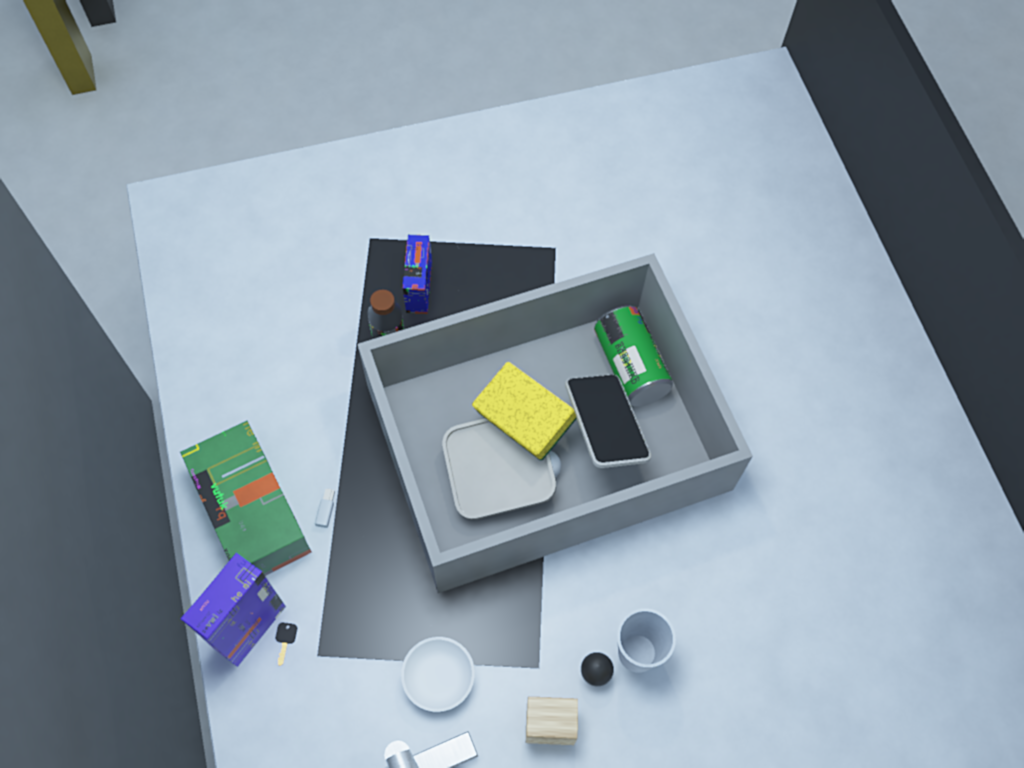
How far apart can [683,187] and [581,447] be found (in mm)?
445

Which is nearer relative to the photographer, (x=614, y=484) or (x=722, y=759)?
(x=722, y=759)

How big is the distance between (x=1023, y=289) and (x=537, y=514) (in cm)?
63.7

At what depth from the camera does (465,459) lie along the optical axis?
1.394m

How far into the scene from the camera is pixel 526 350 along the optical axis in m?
1.496

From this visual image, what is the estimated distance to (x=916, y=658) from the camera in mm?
1332

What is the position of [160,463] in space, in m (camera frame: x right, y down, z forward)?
(-0.690, 0.156, 2.161)

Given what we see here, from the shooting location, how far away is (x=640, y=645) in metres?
1.329

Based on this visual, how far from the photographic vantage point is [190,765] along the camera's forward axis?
1814 mm

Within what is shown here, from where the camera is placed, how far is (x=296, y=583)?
1359mm

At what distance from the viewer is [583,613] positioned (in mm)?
1349

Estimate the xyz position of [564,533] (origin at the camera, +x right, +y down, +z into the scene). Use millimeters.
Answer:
(63, 179, 1317)

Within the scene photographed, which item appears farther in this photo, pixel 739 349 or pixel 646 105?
pixel 646 105

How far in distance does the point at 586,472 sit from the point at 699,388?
181 millimetres

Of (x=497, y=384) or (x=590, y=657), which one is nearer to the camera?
(x=590, y=657)

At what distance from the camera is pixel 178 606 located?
201.3 cm

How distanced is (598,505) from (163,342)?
64.6cm
